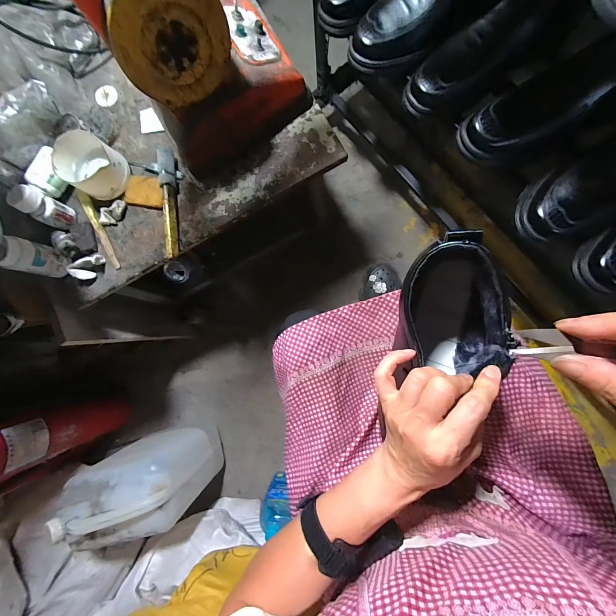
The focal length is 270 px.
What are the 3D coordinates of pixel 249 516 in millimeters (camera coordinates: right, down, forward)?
(-157, 563, 740)

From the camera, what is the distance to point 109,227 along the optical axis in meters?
0.486

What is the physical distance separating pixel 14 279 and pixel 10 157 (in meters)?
0.195

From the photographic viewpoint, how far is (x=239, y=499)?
79.1 centimetres

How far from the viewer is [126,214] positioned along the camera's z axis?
48.7 cm

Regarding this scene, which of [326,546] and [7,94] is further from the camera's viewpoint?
[7,94]

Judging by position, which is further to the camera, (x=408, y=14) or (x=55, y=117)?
(x=55, y=117)

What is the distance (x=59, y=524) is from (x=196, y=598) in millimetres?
304

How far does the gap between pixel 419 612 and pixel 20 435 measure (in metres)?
0.754

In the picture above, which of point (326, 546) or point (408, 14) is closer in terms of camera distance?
point (326, 546)

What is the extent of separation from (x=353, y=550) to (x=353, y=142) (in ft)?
3.231

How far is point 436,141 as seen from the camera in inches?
27.12

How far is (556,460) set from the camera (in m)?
0.323

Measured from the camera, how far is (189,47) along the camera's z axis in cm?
32.5

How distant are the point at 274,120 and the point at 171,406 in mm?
816

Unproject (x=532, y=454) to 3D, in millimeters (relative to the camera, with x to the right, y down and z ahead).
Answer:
(264, 173, 323)

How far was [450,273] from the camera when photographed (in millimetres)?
300

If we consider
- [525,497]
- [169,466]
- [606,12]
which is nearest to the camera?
[606,12]

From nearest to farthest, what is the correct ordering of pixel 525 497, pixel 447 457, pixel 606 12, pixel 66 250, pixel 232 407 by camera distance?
1. pixel 447 457
2. pixel 606 12
3. pixel 525 497
4. pixel 66 250
5. pixel 232 407

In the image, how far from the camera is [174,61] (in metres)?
0.327

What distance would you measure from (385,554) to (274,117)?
599 mm

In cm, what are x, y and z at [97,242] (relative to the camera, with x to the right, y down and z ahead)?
(-37.2, -11.5, 48.4)

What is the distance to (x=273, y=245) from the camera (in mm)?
713
